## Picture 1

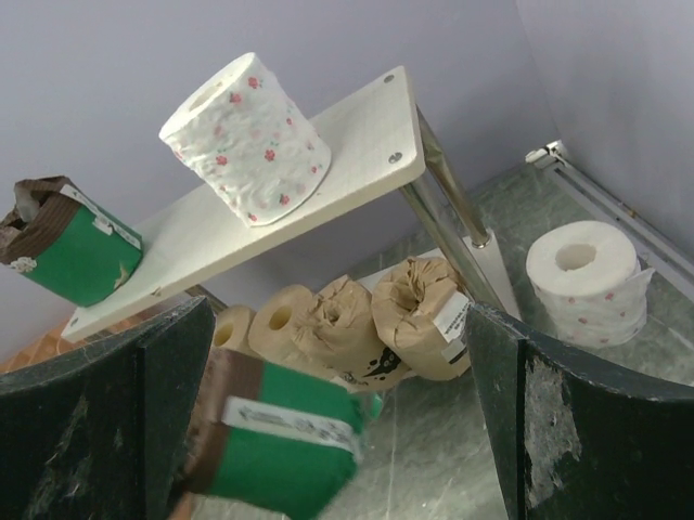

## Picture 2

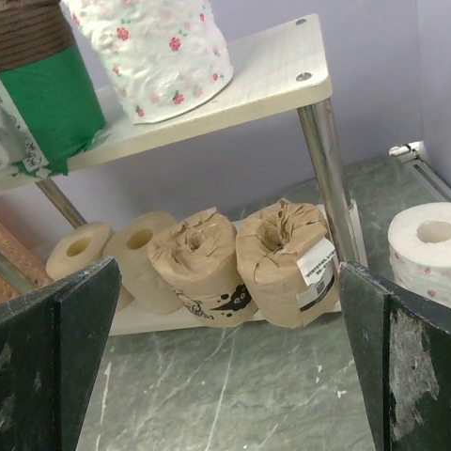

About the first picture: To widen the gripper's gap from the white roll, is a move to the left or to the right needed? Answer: Left.
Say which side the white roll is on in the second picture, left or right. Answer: Right.
